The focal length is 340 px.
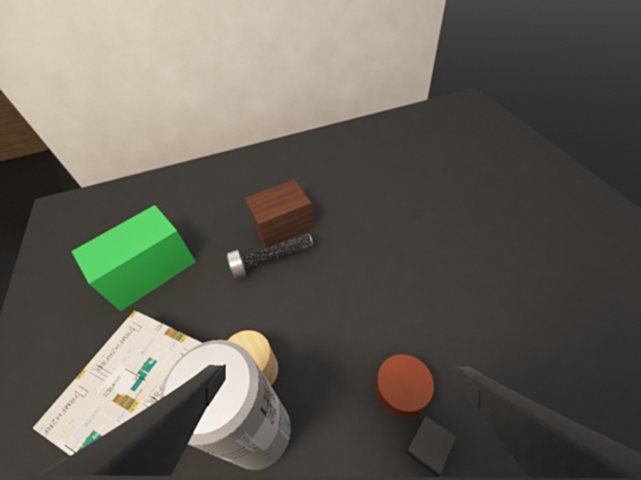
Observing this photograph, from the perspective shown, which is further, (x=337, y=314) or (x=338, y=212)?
(x=338, y=212)

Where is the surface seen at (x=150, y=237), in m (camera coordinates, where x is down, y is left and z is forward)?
(-0.002, 0.177, 0.352)

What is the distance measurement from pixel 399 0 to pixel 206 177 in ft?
1.536

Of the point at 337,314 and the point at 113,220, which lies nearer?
the point at 337,314

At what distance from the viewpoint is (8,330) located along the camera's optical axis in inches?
14.16

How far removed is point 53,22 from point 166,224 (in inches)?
14.81

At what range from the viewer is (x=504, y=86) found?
6.045 feet

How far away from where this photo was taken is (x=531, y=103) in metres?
1.722

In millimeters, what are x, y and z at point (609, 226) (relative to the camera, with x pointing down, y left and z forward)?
(-16, -335, 392)

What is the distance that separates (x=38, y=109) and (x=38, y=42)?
0.108m

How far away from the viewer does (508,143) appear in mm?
499

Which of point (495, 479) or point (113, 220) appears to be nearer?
point (495, 479)

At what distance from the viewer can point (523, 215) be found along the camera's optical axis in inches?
16.16

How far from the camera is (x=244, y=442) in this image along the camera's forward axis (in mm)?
189

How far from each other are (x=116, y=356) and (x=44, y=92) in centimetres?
48.5

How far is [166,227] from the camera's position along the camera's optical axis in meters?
0.360

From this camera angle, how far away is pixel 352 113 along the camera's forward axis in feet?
2.439

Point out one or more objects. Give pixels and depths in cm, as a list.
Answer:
- block (431, 445): 25.7 cm
- bolt (242, 262): 36.8 cm
- box (115, 383): 27.9 cm
- cap (404, 386): 27.6 cm
- can (236, 409): 17.0 cm
